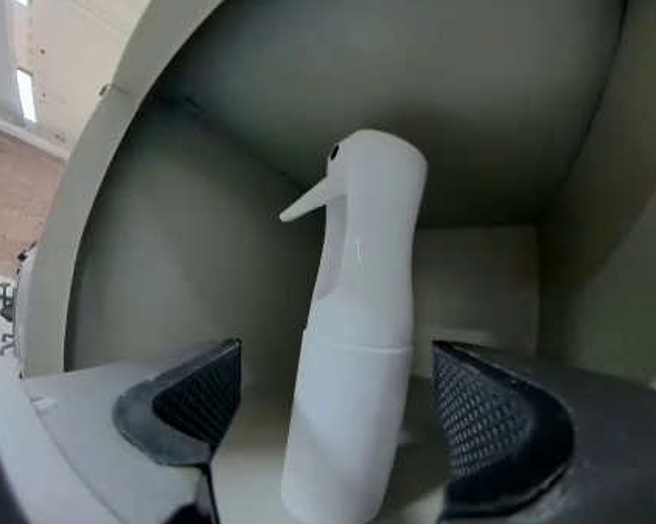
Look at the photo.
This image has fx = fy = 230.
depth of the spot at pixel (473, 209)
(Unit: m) The spot at pixel (473, 209) sits about 0.25 m away.
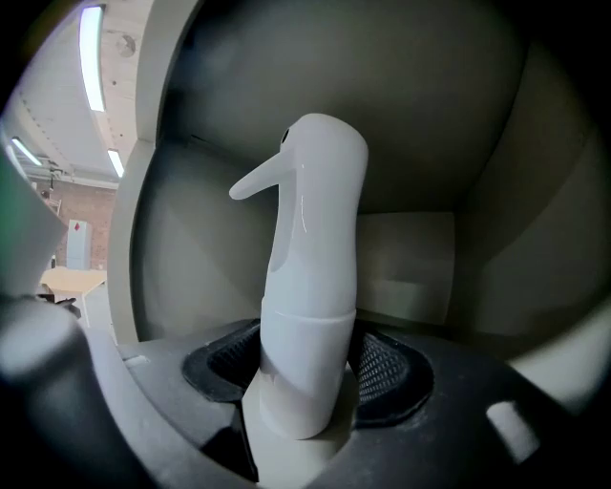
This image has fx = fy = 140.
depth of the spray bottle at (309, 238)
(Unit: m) The spray bottle at (309, 238) sits about 0.06 m away.
